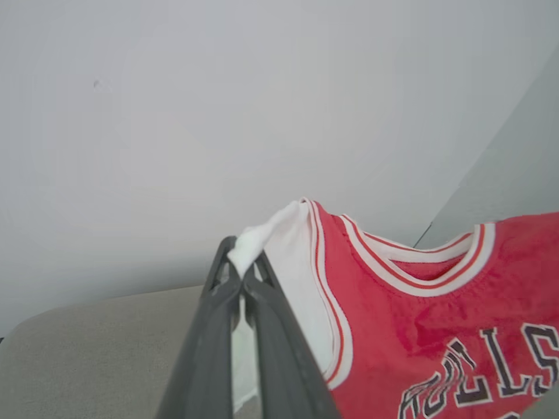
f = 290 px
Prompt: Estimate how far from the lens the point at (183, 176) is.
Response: 0.48 m.

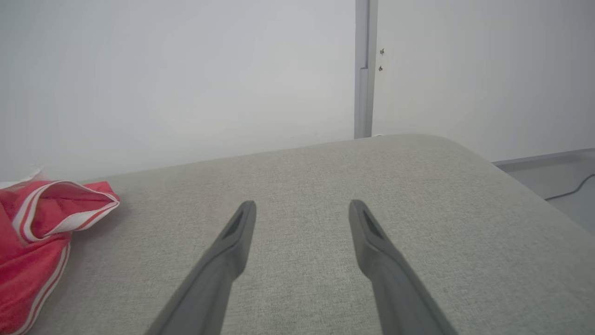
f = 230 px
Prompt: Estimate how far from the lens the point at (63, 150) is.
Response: 0.54 m.

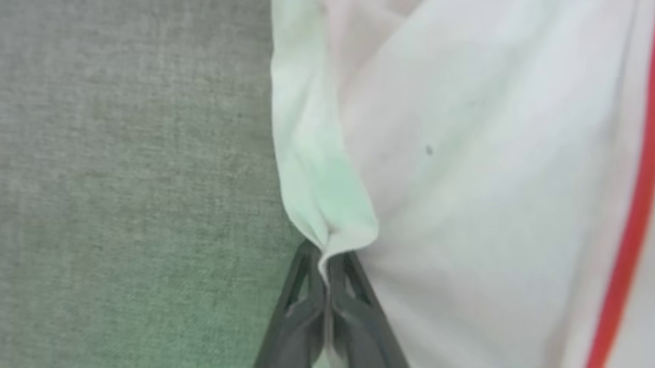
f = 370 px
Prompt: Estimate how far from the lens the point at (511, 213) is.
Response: 0.09 m.

